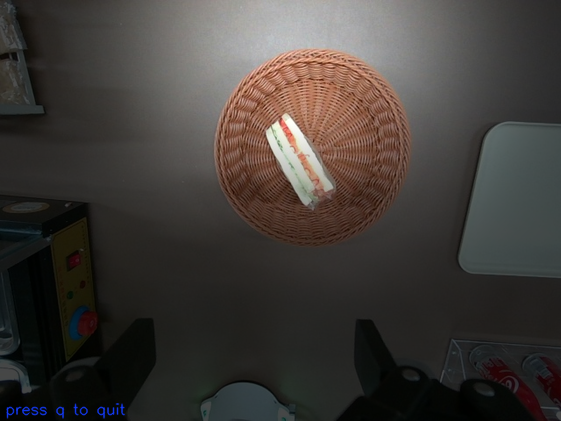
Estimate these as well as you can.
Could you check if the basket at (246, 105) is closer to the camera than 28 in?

yes

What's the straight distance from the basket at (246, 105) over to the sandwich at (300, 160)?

The 3D distance between the basket at (246, 105) and the sandwich at (300, 160) comes to 4.9 in.

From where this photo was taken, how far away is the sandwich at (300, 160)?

The camera sees the sandwich at (300, 160) at a depth of 18.8 in.

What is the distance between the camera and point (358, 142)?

Seen from the camera, point (358, 142) lies at a depth of 21.3 in.

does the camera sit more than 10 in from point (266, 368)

yes

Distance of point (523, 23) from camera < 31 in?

yes

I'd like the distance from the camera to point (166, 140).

The z-distance from the camera to point (166, 140) is 22.2 in.

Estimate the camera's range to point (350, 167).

The distance between the lens and point (350, 167) is 21.9 in.

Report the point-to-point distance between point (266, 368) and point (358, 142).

The straight-line distance between point (266, 368) and point (358, 142) is 19.1 in.

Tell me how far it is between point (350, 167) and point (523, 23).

The actual distance between point (350, 167) and point (523, 23) is close to 12.7 in.

